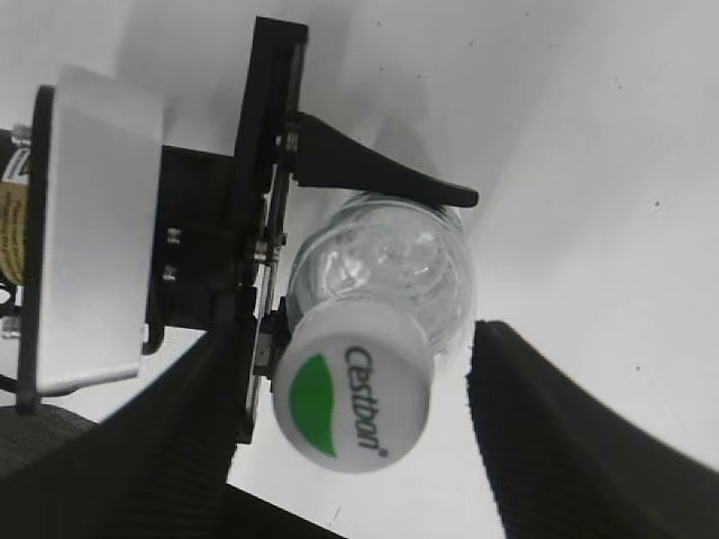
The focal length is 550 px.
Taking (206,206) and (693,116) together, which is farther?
(693,116)

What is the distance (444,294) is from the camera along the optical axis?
0.555 ft

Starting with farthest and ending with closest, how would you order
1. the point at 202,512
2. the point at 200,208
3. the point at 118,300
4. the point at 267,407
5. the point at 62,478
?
1. the point at 267,407
2. the point at 200,208
3. the point at 118,300
4. the point at 202,512
5. the point at 62,478

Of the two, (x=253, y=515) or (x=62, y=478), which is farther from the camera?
(x=253, y=515)

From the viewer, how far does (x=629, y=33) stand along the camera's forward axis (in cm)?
23.6

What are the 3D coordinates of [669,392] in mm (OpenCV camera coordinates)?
(149, 70, 270)

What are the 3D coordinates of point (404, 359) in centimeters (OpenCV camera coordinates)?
(0.8, 2.1, 10.3)

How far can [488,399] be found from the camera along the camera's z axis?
0.346 feet

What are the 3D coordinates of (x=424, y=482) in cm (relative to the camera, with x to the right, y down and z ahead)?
(3.4, 12.8, 30.4)

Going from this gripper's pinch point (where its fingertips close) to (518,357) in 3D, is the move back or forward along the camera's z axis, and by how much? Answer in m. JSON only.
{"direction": "back", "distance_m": 0.022}

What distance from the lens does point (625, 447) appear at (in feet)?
0.242

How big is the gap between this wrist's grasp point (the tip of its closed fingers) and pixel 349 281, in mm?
44

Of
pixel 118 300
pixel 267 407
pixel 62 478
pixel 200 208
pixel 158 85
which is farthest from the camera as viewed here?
pixel 267 407

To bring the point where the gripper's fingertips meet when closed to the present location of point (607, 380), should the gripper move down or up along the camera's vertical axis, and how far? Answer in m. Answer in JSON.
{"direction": "down", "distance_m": 0.039}

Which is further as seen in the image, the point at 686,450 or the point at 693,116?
the point at 686,450

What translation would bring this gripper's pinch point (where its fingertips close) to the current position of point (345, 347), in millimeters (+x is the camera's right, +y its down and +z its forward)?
(-2, -7, -19)

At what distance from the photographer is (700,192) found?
0.805ft

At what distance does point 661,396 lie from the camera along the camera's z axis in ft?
0.889

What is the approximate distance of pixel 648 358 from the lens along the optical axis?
0.878 feet

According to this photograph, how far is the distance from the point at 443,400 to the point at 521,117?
0.485ft

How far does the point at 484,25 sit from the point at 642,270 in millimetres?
133

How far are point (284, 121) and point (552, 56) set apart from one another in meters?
0.128

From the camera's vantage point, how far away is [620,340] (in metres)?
0.268

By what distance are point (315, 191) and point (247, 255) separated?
0.101 metres

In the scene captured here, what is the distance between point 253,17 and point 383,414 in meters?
0.217

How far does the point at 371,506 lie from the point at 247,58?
0.249 metres

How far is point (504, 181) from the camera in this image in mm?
259
